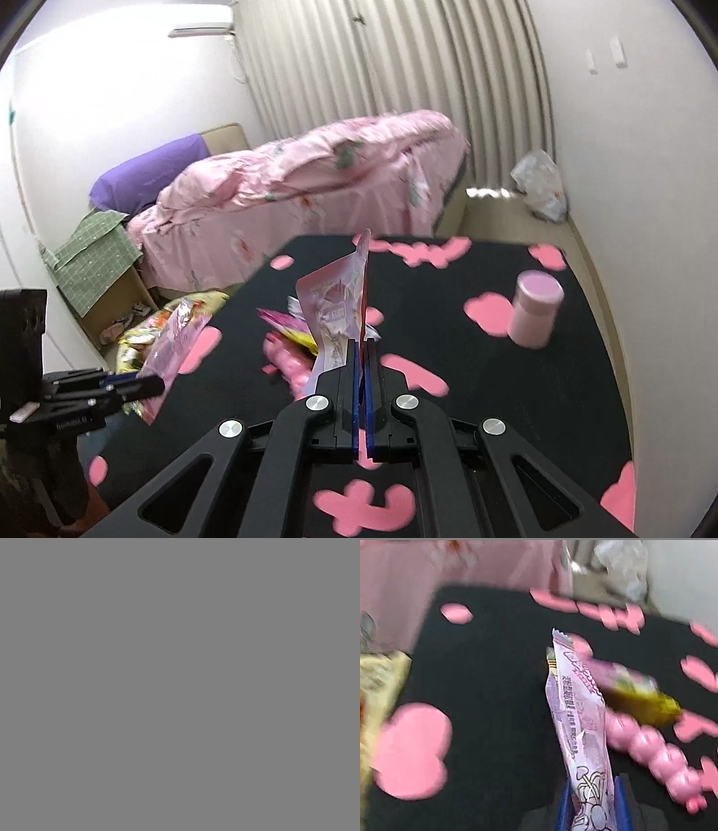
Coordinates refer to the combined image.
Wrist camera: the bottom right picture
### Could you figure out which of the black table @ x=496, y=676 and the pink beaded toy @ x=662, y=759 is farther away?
the black table

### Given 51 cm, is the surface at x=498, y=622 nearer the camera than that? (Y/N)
Y

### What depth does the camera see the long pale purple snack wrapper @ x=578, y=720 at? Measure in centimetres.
about 12.8 cm

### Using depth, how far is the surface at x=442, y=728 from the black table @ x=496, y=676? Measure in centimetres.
about 8.7 cm

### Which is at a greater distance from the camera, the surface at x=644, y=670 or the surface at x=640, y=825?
the surface at x=644, y=670

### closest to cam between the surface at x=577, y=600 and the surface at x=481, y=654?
the surface at x=481, y=654

